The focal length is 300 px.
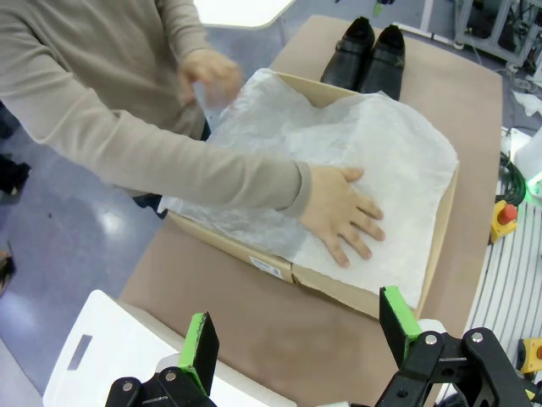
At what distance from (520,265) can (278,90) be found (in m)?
0.67

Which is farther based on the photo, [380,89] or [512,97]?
[512,97]

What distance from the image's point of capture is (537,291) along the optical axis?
522 mm

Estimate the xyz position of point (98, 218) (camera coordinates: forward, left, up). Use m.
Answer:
(1.646, 1.083, 0.005)

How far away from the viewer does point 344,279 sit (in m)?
0.39

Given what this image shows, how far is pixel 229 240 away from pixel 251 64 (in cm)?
180.0

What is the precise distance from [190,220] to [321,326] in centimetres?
26.8

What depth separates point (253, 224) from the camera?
1.476ft

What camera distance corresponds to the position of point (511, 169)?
0.61m

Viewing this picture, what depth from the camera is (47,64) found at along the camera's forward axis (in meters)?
0.29

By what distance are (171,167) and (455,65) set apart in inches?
29.69

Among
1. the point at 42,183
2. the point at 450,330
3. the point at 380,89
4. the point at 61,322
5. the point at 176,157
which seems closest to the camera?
the point at 176,157

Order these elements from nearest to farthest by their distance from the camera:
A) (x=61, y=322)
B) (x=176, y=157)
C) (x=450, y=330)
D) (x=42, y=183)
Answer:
(x=176, y=157), (x=450, y=330), (x=61, y=322), (x=42, y=183)

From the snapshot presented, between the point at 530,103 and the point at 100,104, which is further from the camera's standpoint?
the point at 530,103

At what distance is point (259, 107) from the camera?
0.51 meters

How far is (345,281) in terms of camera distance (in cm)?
38.7

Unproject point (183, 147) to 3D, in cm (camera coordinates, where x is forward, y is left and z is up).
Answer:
(34.2, 11.1, 8.5)

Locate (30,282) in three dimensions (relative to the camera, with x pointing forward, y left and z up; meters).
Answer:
(1.548, 1.644, -0.424)

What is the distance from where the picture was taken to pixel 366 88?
1.920ft

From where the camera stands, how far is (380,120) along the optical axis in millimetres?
428

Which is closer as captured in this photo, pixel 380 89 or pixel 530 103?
pixel 380 89

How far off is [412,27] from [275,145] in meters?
2.44

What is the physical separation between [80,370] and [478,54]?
2.90m
